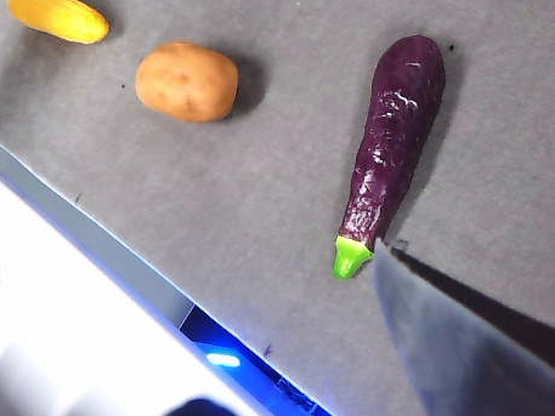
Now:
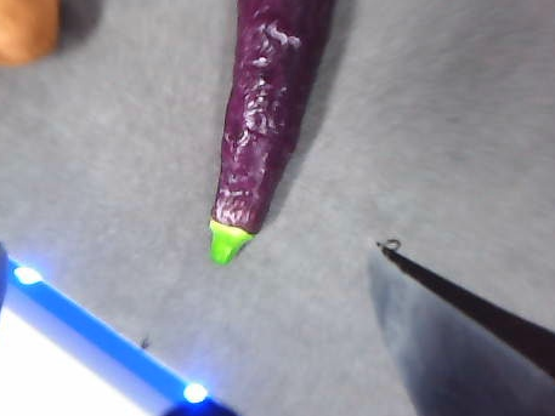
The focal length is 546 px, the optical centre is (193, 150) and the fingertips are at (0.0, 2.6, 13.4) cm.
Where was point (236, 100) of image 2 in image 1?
[366, 142]
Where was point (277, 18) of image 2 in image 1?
[401, 88]
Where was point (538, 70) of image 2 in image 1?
out of view
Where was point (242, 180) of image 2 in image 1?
[366, 202]
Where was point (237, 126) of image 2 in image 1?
[366, 161]
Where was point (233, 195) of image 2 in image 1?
[358, 215]
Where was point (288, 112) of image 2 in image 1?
[406, 154]
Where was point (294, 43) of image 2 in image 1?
[412, 105]
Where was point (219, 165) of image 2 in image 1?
[346, 198]
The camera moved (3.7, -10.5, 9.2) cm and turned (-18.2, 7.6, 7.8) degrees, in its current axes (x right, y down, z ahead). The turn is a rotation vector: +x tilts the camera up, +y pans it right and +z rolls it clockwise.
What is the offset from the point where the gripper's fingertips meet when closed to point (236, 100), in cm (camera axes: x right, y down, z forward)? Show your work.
Same point in image 1: (366, 142)
Lens distortion: small
Corrected for the turn = (366, 142) rotated by (18.2, -7.6, -7.8) degrees = (282, -55)
Shift in y = -55 − 100 = -155 px
Pixels from centre = -55 − 150 = -205 px
Depth = (focal length × move down − pixels from centre × move ahead) / shift = (546 × (-10.5) − (-205) × 9.2) / (-155) = (-5733 − (-1886)) / (-155) = -3847 / (-155) = 24.8 cm
Right of the camera = (x − centre x) × depth / focal length = (236 − 193) × 24.8 / 546 = 2.0 cm
Down from the camera = (y − centre y) × depth / focal length = (100 − 150) × 24.8 / 546 = -2.3 cm
Offset = (right, down, depth) − fingertips = (2.0, -2.3, 24.8) − (0.0, 2.6, 13.4) = (2.0, -4.9, 11.4) cm
Would closing now pinch that exact spot? no
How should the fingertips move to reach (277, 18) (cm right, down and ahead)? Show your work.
Same point in image 1: (401, 88)
Lens distortion: small
Corrected for the turn = (401, 88) rotated by (18.2, -7.6, -7.8) degrees = (314, -119)
Shift in y = -119 − 18 = -137 px
Pixels from centre = -119 − 150 = -269 px
Depth = (focal length × move down − pixels from centre × move ahead) / shift = (546 × (-10.5) − (-269) × 9.2) / (-137) = (-5733 − (-2474.8)) / (-137) = -3258.2 / (-137) = 23.8 cm
Right of the camera = (x − centre x) × depth / focal length = (277 − 193) × 23.8 / 546 = 3.7 cm
Down from the camera = (y − centre y) × depth / focal length = (18 − 150) × 23.8 / 546 = -5.8 cm
Offset = (right, down, depth) − fingertips = (3.7, -5.8, 23.8) − (0.0, 2.6, 13.4) = (3.7, -8.4, 10.4) cm
Would closing now pinch that exact spot? no
